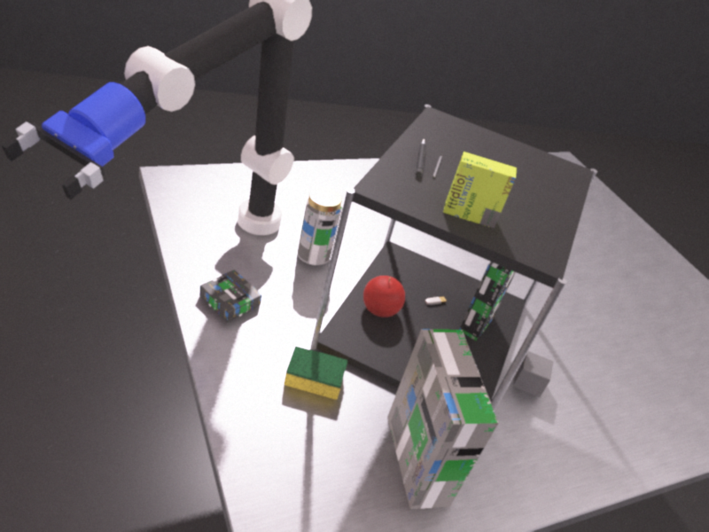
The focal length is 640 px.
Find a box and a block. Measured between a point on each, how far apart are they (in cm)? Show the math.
Box: at (479, 190), depth ≈ 86.5 cm
Block: at (533, 374), depth ≈ 109.6 cm
Gap in the image plane ≈ 32.0 cm
Depth gap = 109.6 − 86.5 = 23.1 cm
Distance = √(gap in the image plane² + depth gap²) = √(32.0² + 23.1²) = 39.5 cm
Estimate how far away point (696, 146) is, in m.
4.04
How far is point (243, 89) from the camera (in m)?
3.33
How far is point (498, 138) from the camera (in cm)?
111.2
